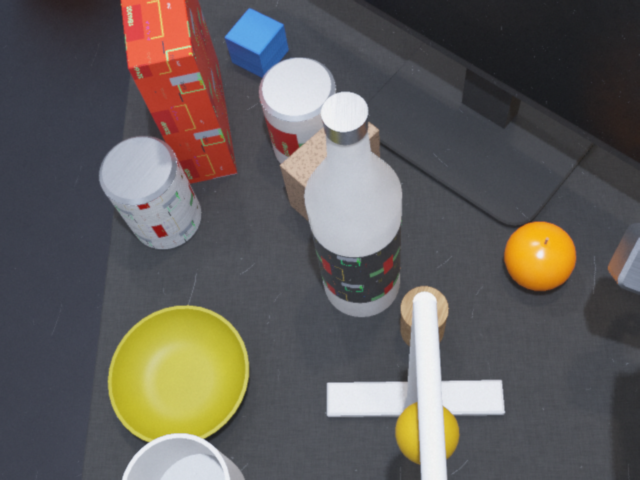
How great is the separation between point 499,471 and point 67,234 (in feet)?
4.31

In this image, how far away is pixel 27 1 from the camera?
2057 millimetres

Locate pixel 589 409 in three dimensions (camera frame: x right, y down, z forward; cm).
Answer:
(24.5, 15.4, 70.4)

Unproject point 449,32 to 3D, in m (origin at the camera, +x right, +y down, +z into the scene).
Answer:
(0.123, -0.198, 0.738)

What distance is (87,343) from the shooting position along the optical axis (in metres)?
1.64

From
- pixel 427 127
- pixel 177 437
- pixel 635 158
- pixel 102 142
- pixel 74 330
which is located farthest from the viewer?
pixel 102 142

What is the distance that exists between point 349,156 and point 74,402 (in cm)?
125.3

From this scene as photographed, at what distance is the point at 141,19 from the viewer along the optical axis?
67.1 centimetres

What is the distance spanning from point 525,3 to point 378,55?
0.27 m

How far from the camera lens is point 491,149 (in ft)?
2.66

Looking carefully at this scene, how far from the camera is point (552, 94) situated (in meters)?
0.70

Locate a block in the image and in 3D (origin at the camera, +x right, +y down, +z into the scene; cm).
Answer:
(257, 43), at (-6.8, -21.5, 84.8)

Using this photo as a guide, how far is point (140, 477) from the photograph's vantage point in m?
0.66

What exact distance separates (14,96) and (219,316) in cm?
143.2

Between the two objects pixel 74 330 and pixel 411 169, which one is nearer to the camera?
pixel 411 169

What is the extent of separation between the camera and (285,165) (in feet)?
2.42

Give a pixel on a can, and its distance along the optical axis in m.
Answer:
(151,191), 0.710 m

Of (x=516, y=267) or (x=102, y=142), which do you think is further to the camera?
(x=102, y=142)

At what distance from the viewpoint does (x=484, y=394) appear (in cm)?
70.5
